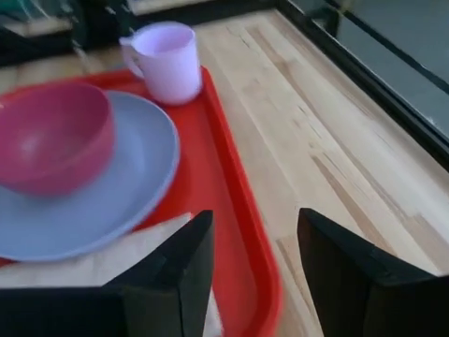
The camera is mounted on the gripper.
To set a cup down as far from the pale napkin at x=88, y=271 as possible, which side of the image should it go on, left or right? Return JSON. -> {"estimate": "right"}
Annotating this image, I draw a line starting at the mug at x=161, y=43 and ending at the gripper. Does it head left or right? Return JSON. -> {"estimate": "right"}
